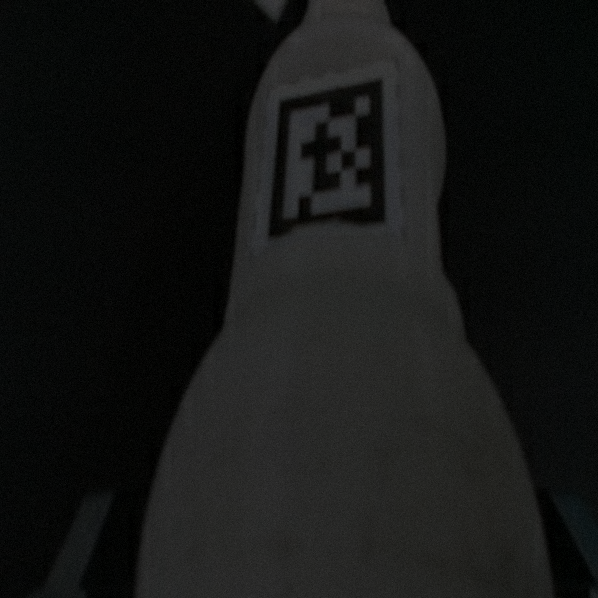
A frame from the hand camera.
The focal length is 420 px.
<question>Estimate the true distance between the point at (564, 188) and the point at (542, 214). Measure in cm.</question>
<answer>Approx. 1.3 centimetres.</answer>
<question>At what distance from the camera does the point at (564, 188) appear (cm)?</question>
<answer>Approx. 15.0 centimetres.</answer>
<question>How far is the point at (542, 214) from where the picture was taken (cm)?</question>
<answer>Approx. 14.5 centimetres.</answer>
